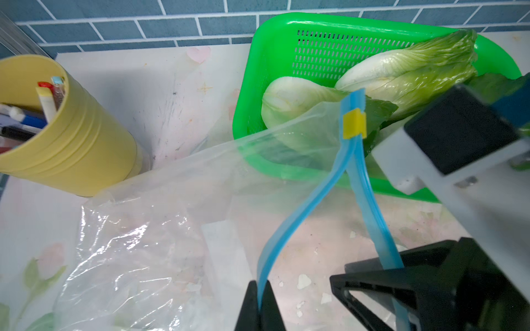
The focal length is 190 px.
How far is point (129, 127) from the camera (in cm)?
34.3
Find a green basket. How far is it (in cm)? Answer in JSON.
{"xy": [310, 46], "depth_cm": 32.0}
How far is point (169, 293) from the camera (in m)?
0.256
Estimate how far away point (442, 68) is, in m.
0.248
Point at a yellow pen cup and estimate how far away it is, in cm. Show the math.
Position in the image: (83, 153)
Endpoints: (75, 80), (75, 194)
Size in the image = 194 − 80 = 114 px
Actual size ≈ 12.8 cm
Distance = focal length × actual size / size in the image = 190 × 12.8 / 114 = 21.3 cm
